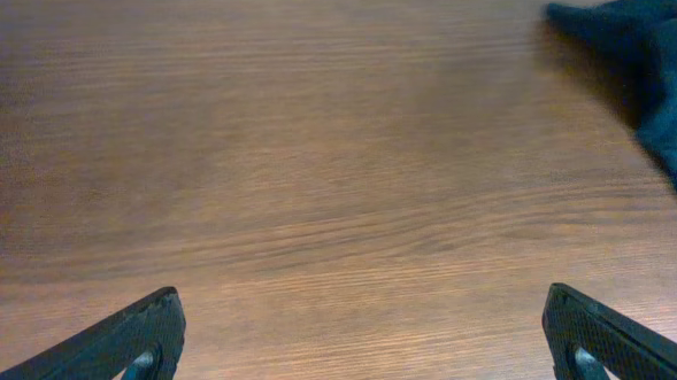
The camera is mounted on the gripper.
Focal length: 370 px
the dark bluish cloth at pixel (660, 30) from fingertips, gripper axes:
right 269 mm, up 42 mm, forward 292 mm
